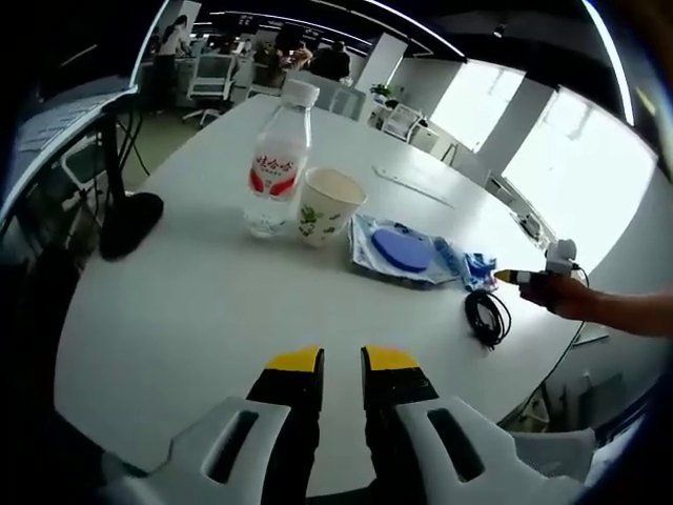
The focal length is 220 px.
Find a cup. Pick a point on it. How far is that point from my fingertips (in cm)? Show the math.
Where the fingertips would meet: pixel (338, 336), depth ~ 12.4 cm
Cup: pixel (330, 199), depth ~ 21.8 cm
Forward = object depth - fingertip depth = 21.8 - 12.4 = 9.4 cm
Right of the fingertips ~ -1.0 cm
Down from the fingertips ~ -10.2 cm
Total distance = sqrt(forward**2 + right**2 + down**2) = sqrt(9.4**2 + (-1.0)**2 + (-10.2)**2) = 13.9 cm
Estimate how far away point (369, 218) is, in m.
0.349
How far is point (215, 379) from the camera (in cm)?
13.3
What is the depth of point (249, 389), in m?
0.140
